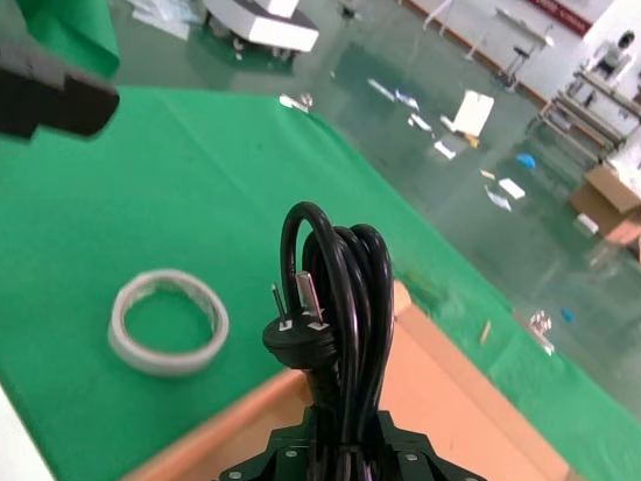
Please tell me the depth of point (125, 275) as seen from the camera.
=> 384mm.
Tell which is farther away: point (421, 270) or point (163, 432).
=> Point (421, 270).
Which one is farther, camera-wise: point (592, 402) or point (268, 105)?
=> Point (268, 105).
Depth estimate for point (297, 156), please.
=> 682mm.
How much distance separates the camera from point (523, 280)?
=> 2748mm.
